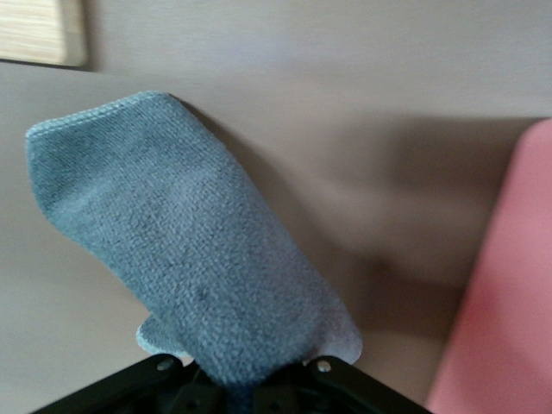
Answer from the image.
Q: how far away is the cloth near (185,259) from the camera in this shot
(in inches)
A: About 4.6 in
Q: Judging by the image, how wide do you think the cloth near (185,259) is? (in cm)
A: About 6.1 cm
